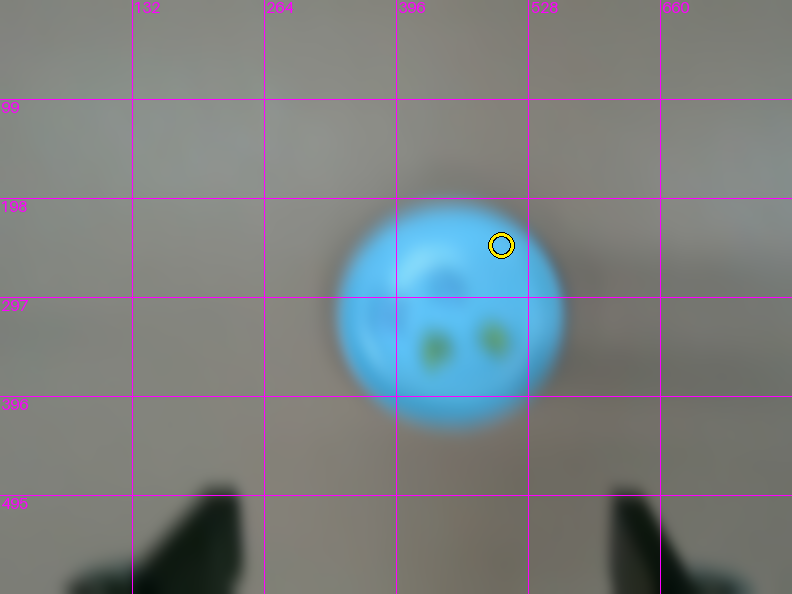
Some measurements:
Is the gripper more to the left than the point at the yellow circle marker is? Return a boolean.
true
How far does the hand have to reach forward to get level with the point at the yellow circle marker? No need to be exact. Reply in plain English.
415 mm from the fingertips.
